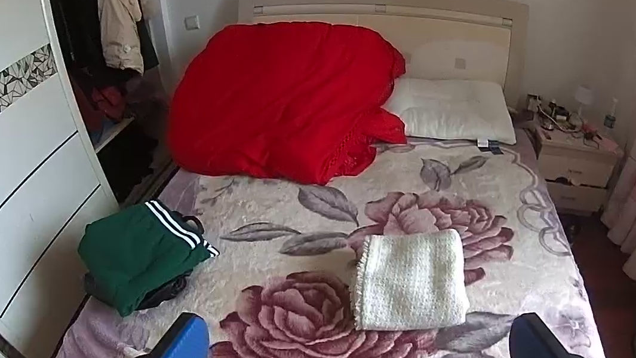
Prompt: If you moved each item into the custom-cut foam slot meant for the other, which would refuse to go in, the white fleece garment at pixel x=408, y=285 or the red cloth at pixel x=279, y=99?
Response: The red cloth

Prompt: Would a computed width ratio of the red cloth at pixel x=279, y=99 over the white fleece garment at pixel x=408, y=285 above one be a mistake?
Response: No

